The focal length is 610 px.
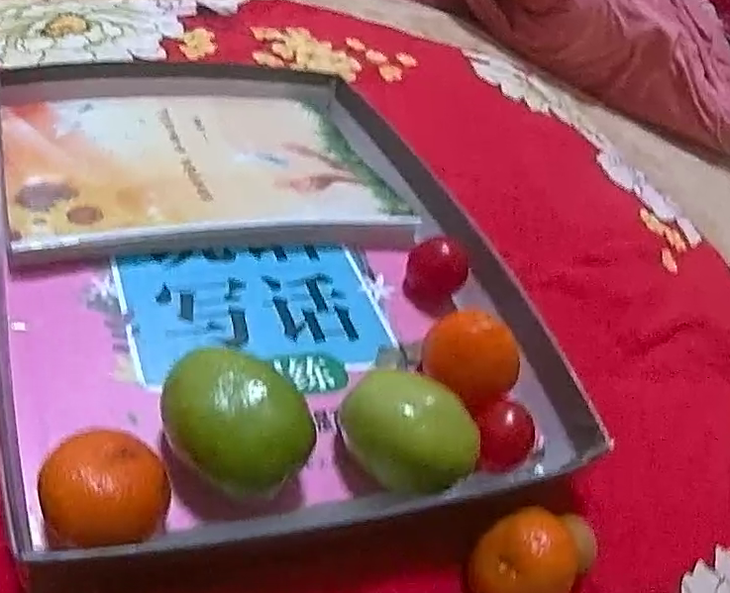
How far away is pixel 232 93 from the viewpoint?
0.378 meters

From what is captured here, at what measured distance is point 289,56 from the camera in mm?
454

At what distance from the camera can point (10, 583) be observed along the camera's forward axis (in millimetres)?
142

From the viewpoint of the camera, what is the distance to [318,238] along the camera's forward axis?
301 millimetres

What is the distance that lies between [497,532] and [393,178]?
21.9 cm

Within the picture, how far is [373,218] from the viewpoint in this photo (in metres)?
0.313

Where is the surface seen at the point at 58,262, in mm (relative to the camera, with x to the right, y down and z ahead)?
(-127, -19, 238)

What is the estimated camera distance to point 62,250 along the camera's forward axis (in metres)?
0.233

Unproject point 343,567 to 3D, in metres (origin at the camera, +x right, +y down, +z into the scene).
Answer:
(-0.005, 0.089, 0.188)

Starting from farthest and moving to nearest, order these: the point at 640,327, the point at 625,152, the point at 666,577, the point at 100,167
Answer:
the point at 625,152 → the point at 640,327 → the point at 100,167 → the point at 666,577

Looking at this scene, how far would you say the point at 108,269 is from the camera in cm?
24.4

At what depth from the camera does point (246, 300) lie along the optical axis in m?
0.257

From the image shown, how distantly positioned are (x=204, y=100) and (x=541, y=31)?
1.654 ft

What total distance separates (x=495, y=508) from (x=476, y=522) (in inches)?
0.45

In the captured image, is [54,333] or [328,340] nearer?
[54,333]

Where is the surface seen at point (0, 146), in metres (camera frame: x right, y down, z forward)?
(-0.177, -0.089, 0.270)

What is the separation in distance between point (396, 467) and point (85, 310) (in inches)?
5.30

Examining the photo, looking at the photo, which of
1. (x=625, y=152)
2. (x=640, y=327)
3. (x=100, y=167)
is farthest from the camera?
(x=625, y=152)

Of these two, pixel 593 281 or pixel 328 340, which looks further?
pixel 593 281

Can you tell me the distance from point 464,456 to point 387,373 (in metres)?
0.039

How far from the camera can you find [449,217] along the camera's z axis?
329mm

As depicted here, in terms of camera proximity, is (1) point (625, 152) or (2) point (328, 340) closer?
(2) point (328, 340)

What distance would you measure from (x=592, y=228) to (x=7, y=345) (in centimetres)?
37.6
